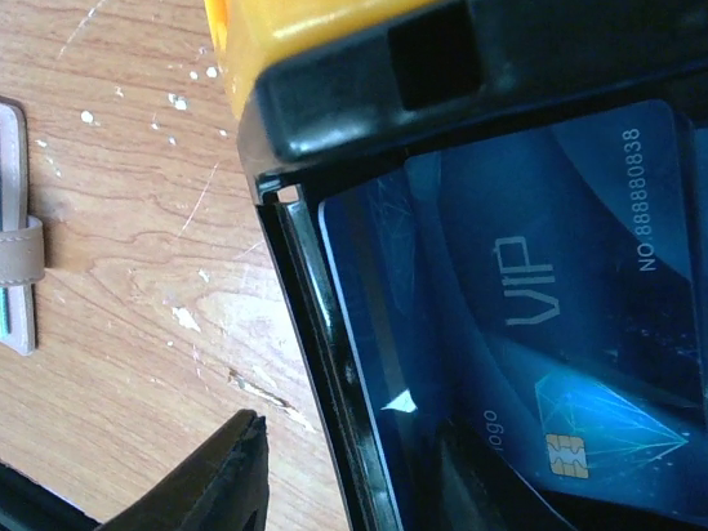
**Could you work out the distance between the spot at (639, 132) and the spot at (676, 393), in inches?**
2.1 in

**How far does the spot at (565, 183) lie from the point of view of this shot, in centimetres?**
9.9 cm

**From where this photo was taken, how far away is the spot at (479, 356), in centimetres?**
11.7 cm

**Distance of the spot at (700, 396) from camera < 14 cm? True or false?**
true

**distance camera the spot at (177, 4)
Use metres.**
0.140 m

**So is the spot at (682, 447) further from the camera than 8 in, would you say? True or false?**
false

